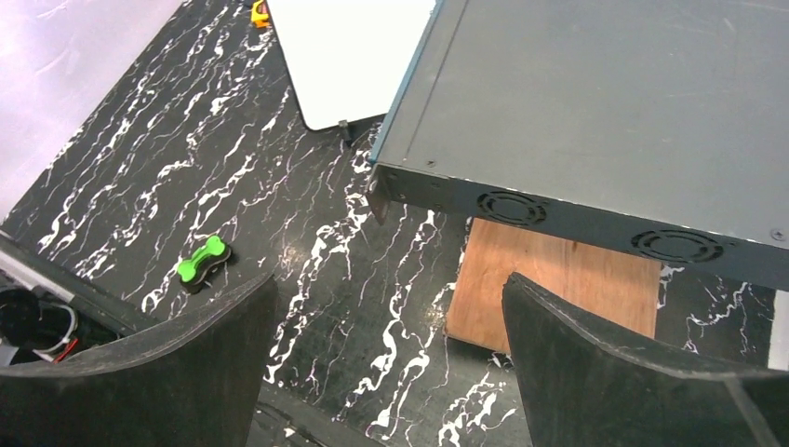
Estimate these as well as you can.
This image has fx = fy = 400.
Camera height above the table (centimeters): 50
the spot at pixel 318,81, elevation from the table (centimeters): 7
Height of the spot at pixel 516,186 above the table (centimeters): 32
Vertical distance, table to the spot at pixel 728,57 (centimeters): 32
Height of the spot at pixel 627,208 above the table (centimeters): 32
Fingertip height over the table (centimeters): 36
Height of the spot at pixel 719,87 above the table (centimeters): 32
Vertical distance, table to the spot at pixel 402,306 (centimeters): 0
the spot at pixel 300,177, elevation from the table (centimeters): 0
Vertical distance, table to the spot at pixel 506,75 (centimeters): 32
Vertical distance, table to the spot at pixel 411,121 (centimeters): 32
